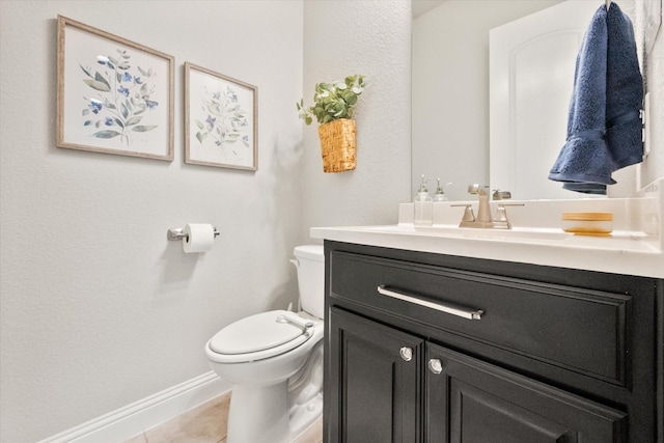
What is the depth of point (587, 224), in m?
0.727
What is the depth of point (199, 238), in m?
1.413
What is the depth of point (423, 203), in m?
1.194
